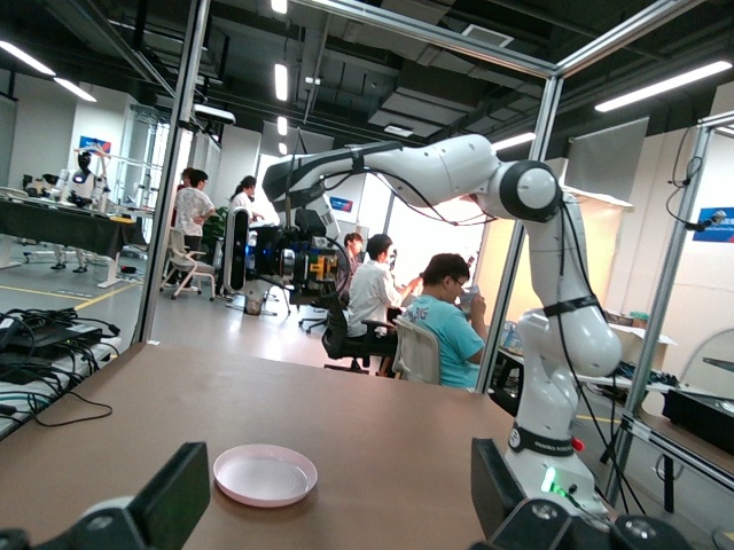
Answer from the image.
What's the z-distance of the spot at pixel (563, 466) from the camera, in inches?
roughly 35.0 inches

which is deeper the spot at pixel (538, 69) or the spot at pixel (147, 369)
the spot at pixel (538, 69)

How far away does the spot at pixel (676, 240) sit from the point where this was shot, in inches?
roughly 67.3 inches

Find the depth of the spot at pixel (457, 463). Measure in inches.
roughly 40.0 inches

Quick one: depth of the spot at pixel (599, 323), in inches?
roughly 32.7 inches

